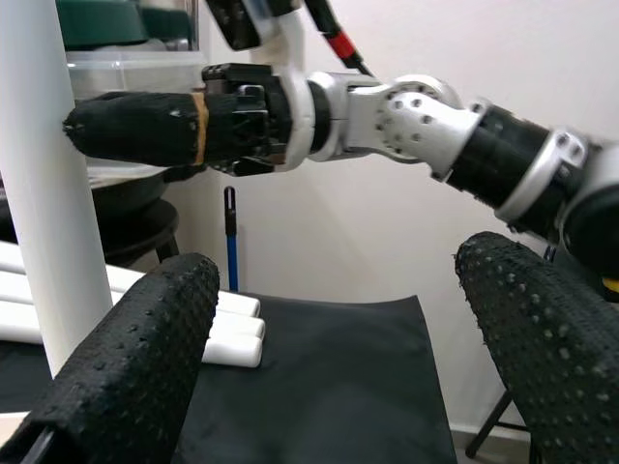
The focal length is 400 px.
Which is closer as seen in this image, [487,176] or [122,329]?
[122,329]

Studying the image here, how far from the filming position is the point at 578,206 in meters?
0.211

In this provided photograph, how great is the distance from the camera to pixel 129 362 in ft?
0.196

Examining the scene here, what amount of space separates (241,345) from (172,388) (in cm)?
28.7

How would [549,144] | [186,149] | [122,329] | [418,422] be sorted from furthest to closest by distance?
1. [418,422]
2. [549,144]
3. [186,149]
4. [122,329]

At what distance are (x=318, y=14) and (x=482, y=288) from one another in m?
0.216

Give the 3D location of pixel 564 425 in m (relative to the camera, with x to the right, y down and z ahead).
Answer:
(0.042, 0.033, 0.065)

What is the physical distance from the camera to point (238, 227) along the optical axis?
85.9 centimetres

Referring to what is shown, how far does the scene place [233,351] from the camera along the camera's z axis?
1.123ft

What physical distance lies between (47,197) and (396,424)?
272 mm

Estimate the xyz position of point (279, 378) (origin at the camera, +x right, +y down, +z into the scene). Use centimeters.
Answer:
(-2.7, 12.6, 33.4)

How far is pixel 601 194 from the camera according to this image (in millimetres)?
203

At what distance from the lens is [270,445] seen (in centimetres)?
27.5

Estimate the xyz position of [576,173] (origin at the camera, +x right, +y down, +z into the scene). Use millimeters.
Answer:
(147, -31, 217)

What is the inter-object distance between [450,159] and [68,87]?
201 millimetres

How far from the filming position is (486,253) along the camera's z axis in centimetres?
9.0

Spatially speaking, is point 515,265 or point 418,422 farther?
point 418,422

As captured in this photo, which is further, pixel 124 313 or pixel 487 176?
pixel 487 176

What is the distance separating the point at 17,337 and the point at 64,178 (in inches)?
9.94

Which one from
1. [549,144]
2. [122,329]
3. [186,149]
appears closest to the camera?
[122,329]

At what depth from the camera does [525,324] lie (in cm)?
7.4

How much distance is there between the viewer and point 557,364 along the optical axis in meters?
0.066

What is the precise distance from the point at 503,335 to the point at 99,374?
0.074 meters
